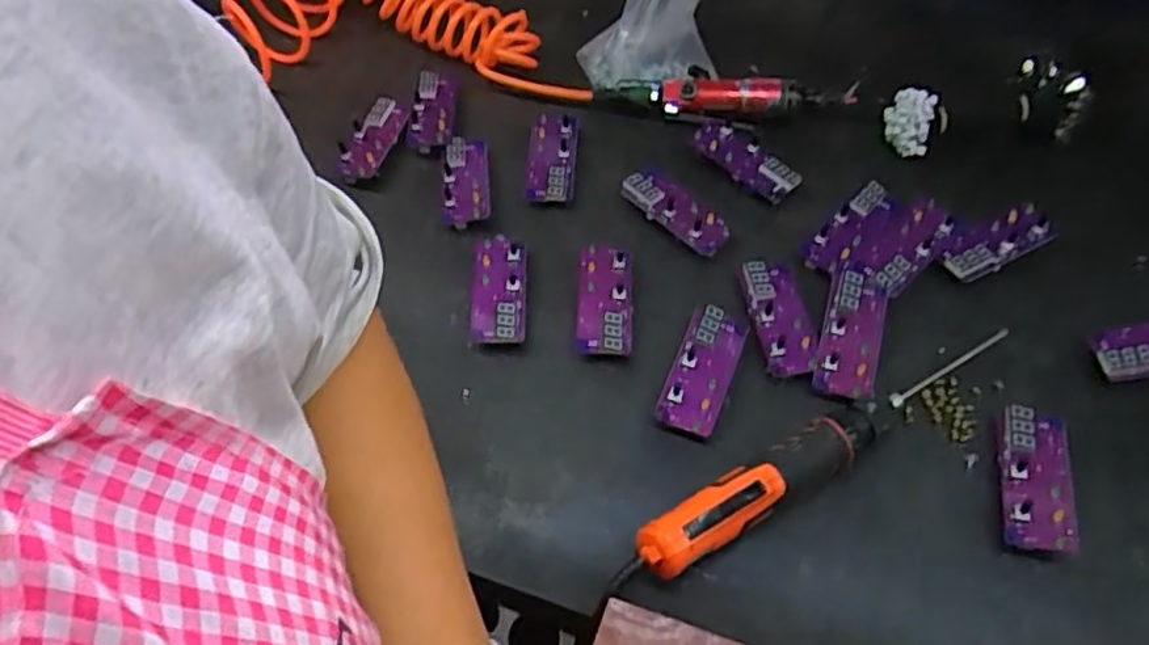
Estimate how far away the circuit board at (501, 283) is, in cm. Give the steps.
Edge pixels: (499, 235), (498, 344)
Actual size parallel to the image plane ~ 10.1 cm
Size in the image = sqrt((499 - 498)**2 + (344 - 235)**2) = 109 px
Focal length ~ 810 px
Depth = focal length * actual size / size in the image = 810 * 10.1 / 109 = 75.1 cm
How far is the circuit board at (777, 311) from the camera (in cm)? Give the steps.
Edge pixels: (758, 259), (798, 376)
Actual size parallel to the image plane ~ 10.5 cm
Size in the image = sqrt((798 - 758)**2 + (376 - 259)**2) = 124 px
Depth = focal length * actual size / size in the image = 810 * 10.5 / 124 = 68.6 cm
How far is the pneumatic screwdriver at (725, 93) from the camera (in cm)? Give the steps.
Edge pixels: (594, 94), (857, 94)
Actual size parallel to the image plane ~ 27.1 cm
Size in the image = 857 - 594 = 263 px
Depth = focal length * actual size / size in the image = 810 * 27.1 / 263 = 83.5 cm
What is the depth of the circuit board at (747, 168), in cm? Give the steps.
Edge pixels: (702, 124), (791, 193)
Actual size parallel to the image plane ~ 11.0 cm
Size in the image = sqrt((791 - 702)**2 + (193 - 124)**2) = 113 px
Depth = focal length * actual size / size in the image = 810 * 11.0 / 113 = 78.8 cm
